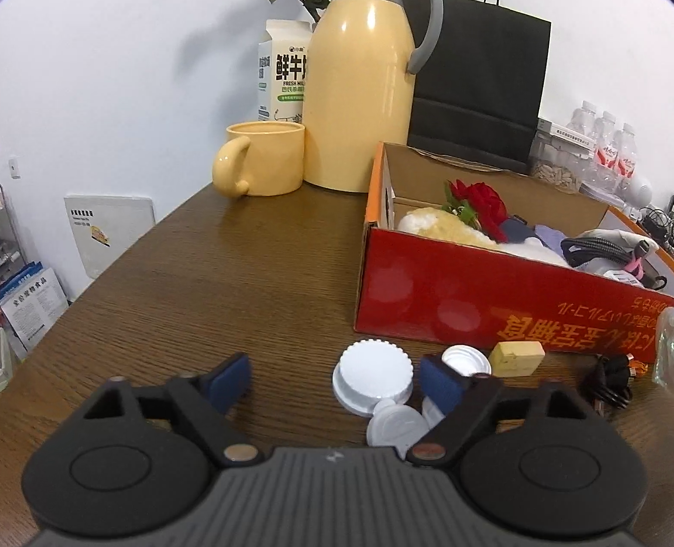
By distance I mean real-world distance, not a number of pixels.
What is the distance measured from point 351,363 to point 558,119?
66.5 cm

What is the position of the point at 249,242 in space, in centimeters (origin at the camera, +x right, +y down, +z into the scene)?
(-7.5, -2.7, 27.1)

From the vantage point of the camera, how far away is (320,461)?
0.06 meters

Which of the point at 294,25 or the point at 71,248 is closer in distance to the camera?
the point at 294,25

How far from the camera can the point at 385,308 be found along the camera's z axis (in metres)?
0.17

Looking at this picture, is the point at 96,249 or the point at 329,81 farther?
the point at 96,249

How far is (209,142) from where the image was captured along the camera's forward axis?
2.073ft

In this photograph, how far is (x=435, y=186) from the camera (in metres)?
0.35

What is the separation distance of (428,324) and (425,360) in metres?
0.04

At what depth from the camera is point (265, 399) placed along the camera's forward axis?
0.483 feet

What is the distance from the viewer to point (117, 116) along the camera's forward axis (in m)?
0.61

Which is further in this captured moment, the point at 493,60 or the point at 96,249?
the point at 96,249

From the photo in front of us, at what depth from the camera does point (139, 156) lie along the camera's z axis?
666mm

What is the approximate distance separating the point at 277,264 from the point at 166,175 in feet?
2.06

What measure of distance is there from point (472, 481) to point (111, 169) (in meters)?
0.97

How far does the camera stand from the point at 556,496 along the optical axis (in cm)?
3.7

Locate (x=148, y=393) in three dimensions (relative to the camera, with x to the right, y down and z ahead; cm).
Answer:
(-5.8, 3.7, 8.2)

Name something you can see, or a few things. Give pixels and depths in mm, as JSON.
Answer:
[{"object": "red box", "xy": [444, 302], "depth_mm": 164}]
